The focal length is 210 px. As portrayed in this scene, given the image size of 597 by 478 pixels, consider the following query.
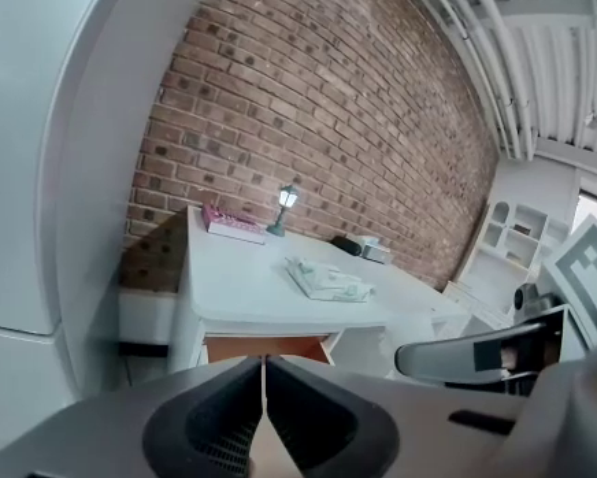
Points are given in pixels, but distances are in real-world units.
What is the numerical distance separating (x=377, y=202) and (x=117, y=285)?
1305 mm

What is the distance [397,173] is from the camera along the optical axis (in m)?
1.201

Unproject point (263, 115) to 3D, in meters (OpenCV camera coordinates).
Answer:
(-0.116, -0.463, 0.716)

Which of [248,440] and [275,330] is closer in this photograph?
[248,440]

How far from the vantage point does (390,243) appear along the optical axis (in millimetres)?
1400

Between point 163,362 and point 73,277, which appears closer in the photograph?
point 73,277

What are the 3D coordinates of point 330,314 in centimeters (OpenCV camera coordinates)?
(5.4, 11.9, 32.0)

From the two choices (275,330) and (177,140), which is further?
(177,140)

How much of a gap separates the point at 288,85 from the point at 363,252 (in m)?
0.804

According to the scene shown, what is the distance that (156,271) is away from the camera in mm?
690

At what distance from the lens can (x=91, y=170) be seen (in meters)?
0.193

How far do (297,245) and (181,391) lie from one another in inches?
26.27

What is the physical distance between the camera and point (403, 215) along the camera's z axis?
1.369m

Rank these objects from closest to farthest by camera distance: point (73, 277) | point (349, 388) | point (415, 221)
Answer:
point (349, 388) → point (73, 277) → point (415, 221)

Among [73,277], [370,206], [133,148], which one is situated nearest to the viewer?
[73,277]

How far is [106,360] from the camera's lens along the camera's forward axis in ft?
1.250

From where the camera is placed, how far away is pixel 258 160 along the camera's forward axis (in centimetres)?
76.4

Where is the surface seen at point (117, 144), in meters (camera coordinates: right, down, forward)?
(-0.317, -0.183, 0.275)

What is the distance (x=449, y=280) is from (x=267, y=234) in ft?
9.238

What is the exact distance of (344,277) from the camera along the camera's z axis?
0.380 m

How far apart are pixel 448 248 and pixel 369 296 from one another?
2150mm

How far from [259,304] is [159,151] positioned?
638 mm

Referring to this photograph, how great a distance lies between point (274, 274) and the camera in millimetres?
381
